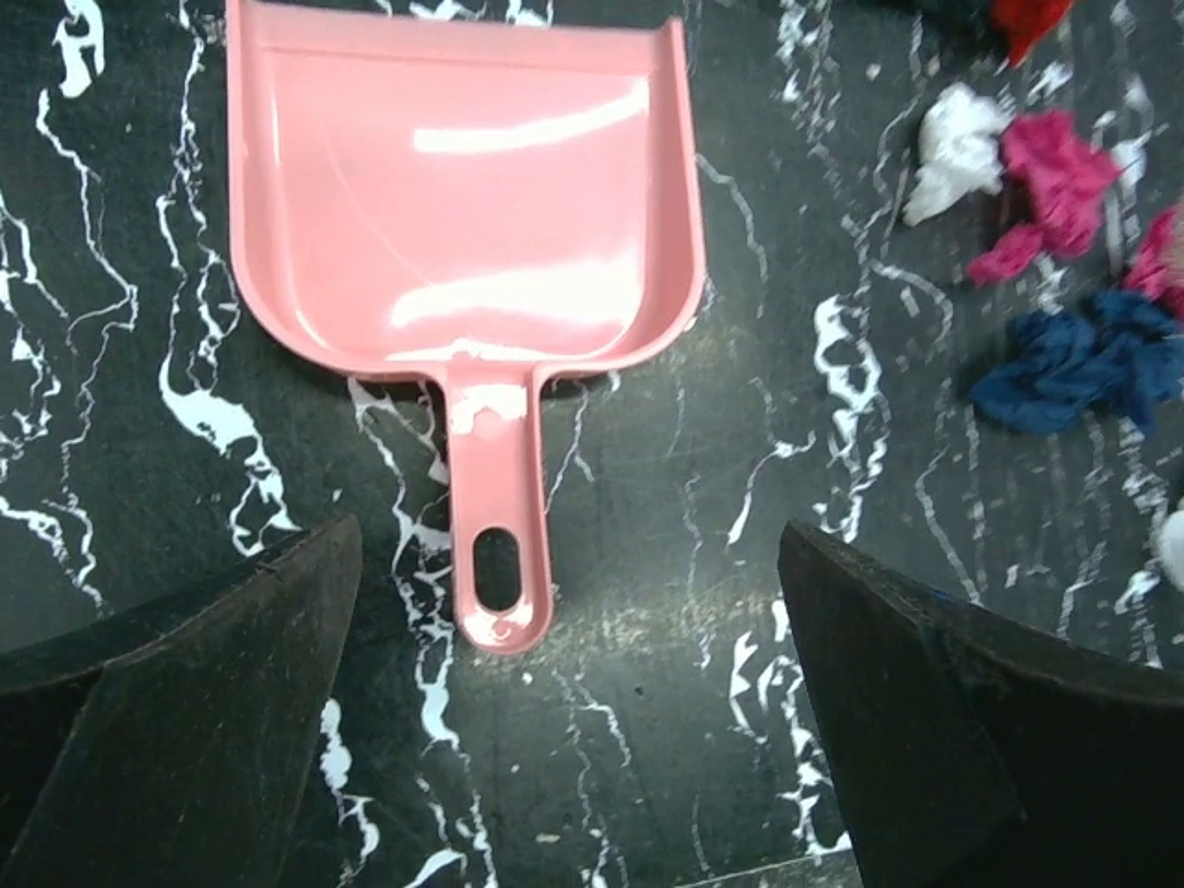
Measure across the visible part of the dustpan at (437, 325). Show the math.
Real size ≈ 12.6 cm
Edges: (266, 328), (693, 322)
Apparent size = √((693 - 266)² + (328 - 322)²) = 427 px
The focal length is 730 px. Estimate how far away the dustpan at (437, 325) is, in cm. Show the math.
Distance = focal length × real size / apparent size = 730 × 12.6 / 427 = 21.5 cm
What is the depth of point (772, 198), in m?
0.264
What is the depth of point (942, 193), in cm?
26.9
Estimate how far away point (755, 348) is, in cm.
26.1
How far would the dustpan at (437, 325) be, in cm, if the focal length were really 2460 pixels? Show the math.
Distance = focal length × real size / apparent size = 2460 × 12.6 / 427 = 72.6 cm
